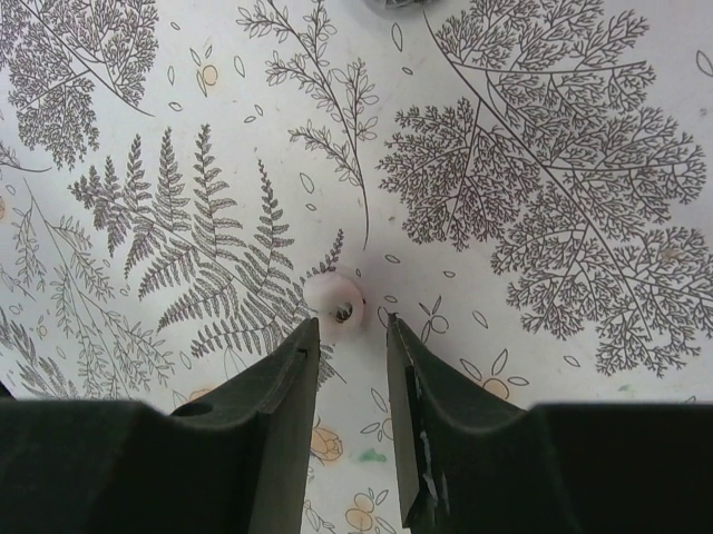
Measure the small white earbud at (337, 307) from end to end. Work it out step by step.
Real size: about 2.8 cm
Edges: (323, 273), (350, 338)
Size in the image = sqrt((350 - 323)^2 + (338 - 273)^2) = 70 px
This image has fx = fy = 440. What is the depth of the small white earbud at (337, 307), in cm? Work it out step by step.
Distance from the camera = focal length * real size / size in the image = 440 * 2.8 / 70 = 17.6 cm
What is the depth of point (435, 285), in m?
0.159
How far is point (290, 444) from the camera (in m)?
0.086
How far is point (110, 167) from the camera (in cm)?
20.0
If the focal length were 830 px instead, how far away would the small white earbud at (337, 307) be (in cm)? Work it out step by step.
Distance from the camera = focal length * real size / size in the image = 830 * 2.8 / 70 = 33.2 cm
